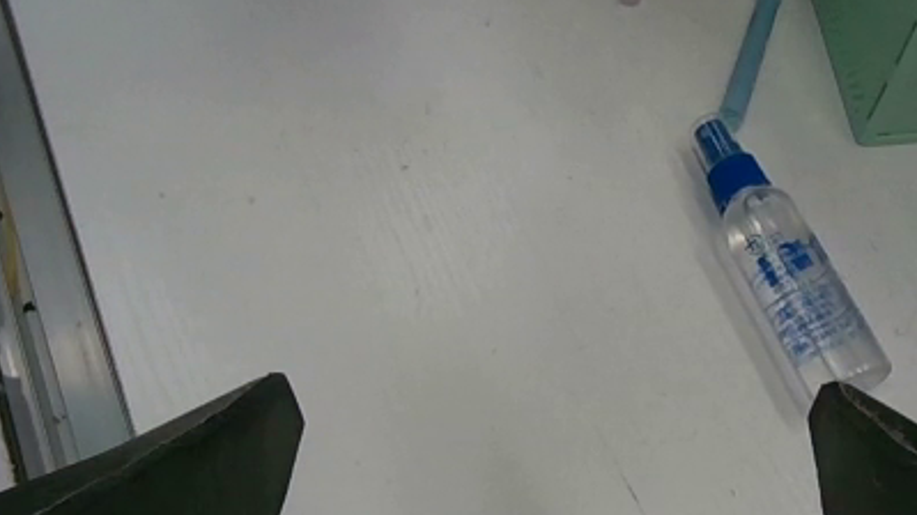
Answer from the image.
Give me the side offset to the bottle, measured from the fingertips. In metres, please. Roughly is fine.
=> 0.09 to the right
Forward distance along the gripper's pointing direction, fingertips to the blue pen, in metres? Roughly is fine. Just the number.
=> 0.29
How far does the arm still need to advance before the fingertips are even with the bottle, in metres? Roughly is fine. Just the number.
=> 0.13
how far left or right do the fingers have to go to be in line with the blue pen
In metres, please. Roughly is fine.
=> 0.09 to the right
